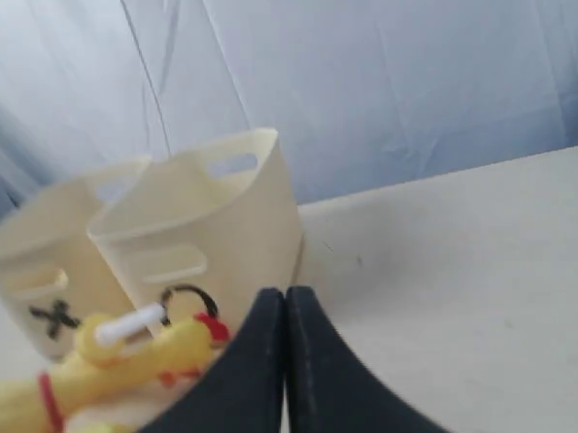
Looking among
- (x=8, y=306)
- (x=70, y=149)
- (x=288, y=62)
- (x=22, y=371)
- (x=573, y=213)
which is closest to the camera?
(x=573, y=213)

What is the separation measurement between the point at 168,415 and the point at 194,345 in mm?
393

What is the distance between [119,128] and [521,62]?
67.5 centimetres

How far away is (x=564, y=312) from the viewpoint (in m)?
0.383

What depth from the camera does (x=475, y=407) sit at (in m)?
0.338

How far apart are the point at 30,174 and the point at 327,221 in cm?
72.0

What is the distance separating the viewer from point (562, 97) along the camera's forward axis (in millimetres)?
699

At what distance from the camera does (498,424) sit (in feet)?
1.054

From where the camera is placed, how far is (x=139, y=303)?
0.478 metres

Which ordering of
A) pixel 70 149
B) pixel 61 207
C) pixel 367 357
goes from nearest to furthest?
pixel 367 357 → pixel 61 207 → pixel 70 149

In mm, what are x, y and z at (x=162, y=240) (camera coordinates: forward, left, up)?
(427, 112, -21)

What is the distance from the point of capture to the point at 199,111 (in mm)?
830

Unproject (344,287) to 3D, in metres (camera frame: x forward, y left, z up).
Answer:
(0.509, -0.058, -0.075)

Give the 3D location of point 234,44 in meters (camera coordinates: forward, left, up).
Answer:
(0.759, 0.087, 0.277)

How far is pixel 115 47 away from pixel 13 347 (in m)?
0.486

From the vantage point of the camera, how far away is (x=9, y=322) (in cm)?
70.3

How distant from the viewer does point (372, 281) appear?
503 millimetres

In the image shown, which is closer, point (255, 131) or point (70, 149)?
point (255, 131)

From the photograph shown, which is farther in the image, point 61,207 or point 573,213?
point 61,207

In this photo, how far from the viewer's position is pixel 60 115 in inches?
35.02

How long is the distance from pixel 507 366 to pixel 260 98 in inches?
22.66

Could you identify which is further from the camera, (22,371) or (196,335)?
(22,371)

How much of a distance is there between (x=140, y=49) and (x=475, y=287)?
641 millimetres
